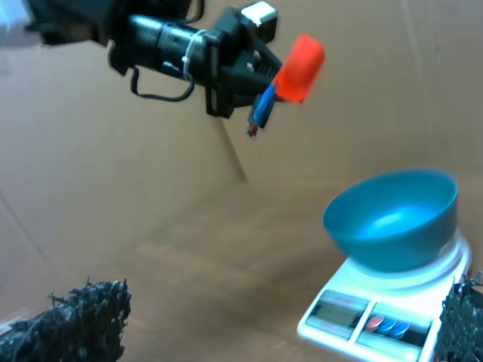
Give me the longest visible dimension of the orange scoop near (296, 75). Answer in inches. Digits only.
2.4
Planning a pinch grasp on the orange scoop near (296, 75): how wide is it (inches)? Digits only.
1.2
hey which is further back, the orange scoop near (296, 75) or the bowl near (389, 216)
bowl
